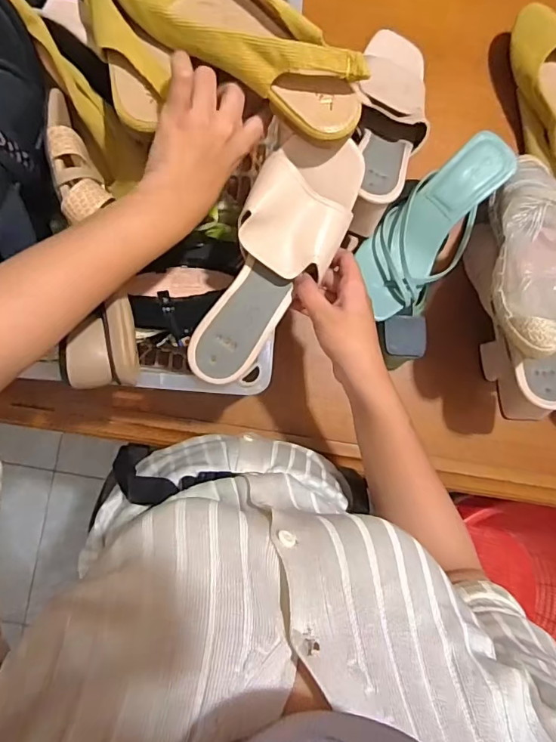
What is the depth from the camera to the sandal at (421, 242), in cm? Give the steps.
Edge pixels: (496, 135), (384, 357)
Real span across the line of sight ≈ 28.1 cm
Span in the image = √((496 - 384)² + (357 - 135)²) = 249 px
Focal length ≈ 490 px
Depth = focal length · real span / span in the image = 490 · 28.1 / 249 = 55.3 cm
